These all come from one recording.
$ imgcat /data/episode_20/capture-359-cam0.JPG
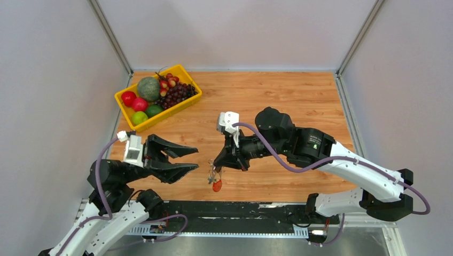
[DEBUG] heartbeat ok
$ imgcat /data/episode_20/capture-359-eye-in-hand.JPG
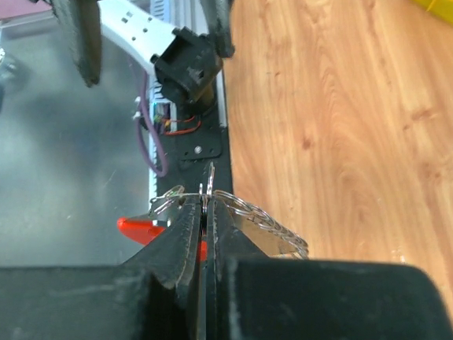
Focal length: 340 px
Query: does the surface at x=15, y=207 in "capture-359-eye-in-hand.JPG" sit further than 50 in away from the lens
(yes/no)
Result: No
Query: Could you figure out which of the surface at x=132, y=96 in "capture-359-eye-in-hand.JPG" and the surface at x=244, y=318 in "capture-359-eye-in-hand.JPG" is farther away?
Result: surface at x=132, y=96 in "capture-359-eye-in-hand.JPG"
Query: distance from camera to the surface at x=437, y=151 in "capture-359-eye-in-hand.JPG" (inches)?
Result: 19.1
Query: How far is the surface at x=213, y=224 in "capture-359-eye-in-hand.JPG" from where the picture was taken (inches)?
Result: 4.2
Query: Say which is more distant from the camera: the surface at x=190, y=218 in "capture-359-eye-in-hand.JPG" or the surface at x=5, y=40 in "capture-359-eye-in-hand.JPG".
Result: surface at x=5, y=40 in "capture-359-eye-in-hand.JPG"
